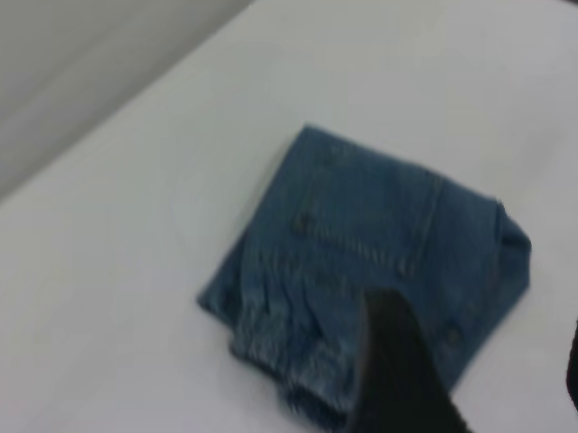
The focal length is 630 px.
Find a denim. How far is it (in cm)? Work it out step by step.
Location: (353, 219)
Edges: (292, 408), (435, 173)
Size in the image = sqrt((435 - 292)^2 + (408 - 173)^2) = 275 px
Real size: about 26.5 cm
Depth = focal length * real size / size in the image = 630 * 26.5 / 275 = 60.7 cm
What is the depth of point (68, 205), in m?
0.696
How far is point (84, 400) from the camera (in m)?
0.581
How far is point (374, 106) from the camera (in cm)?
74.5
